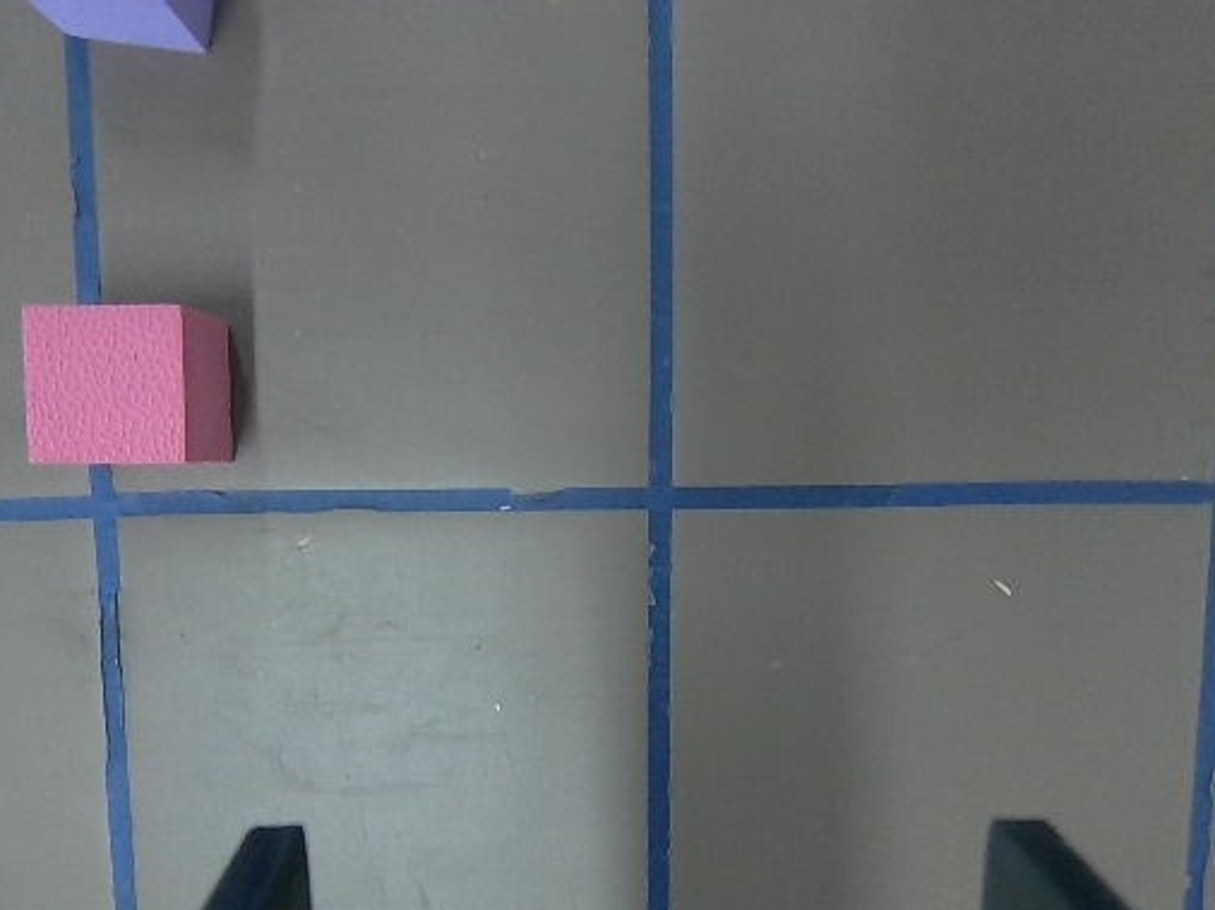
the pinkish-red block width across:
3 in.
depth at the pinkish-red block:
17 in.
